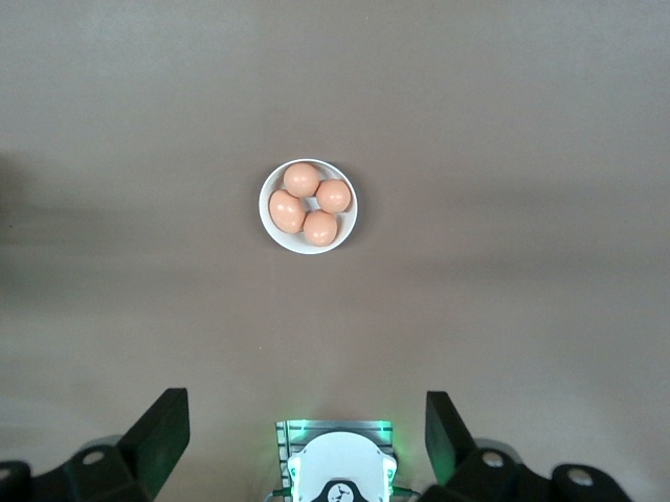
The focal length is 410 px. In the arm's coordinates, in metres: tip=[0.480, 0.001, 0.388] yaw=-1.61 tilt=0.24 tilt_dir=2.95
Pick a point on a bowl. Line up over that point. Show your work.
Bowl: pixel (294, 243)
Spot straight below the gripper: (335, 203)
Gap right in the image ≈ -0.053 m
Gap up in the image ≈ -0.054 m
Image right, in the arm's axes = (cos(yaw), sin(yaw)) = (cos(-1.61), sin(-1.61)) = (-0.039, -0.999)
Image up, in the arm's axes = (-sin(yaw), cos(yaw)) = (0.999, -0.039)
Move = gap right × image right + gap up × image up = -0.053 × (-0.039, -0.999) + (-0.054) × (0.999, -0.039) = (-0.052, 0.055) m
New position = tip + move = (0.480, 0.001) + (-0.052, 0.055) = (0.428, 0.056) m
Distance to move = √((-0.052)² + 0.055²) = 0.076 m
Already lined up (within 0.02 m)? 0.076 ≥ 0.02, so no
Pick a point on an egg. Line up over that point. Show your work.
Egg: pixel (287, 211)
Spot straight below the gripper: (335, 203)
Gap right in the image ≈ -0.060 m
Gap up in the image ≈ -0.012 m
Image right, in the arm's axes = (cos(yaw), sin(yaw)) = (cos(-1.61), sin(-1.61)) = (-0.039, -0.999)
Image up, in the arm's axes = (-sin(yaw), cos(yaw)) = (0.999, -0.039)
Move = gap right × image right + gap up × image up = -0.060 × (-0.039, -0.999) + (-0.012) × (0.999, -0.039) = (-0.010, 0.060) m
New position = tip + move = (0.480, 0.001) + (-0.010, 0.060) = (0.470, 0.061) m
Distance to move = √((-0.010)² + 0.060²) = 0.061 m
Already lined up (within 0.02 m)? 0.061 ≥ 0.02, so no
